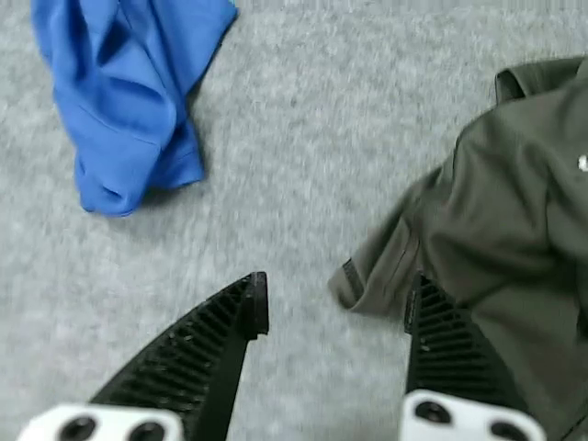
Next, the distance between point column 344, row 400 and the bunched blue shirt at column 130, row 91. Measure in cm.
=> ~22.0 centimetres
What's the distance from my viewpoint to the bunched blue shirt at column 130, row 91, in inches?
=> ~9.7 inches
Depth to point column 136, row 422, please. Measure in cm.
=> ~7.2 centimetres
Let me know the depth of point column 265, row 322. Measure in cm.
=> ~12.6 centimetres
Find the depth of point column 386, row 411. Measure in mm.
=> ~242 millimetres
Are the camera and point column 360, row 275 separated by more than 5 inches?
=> yep
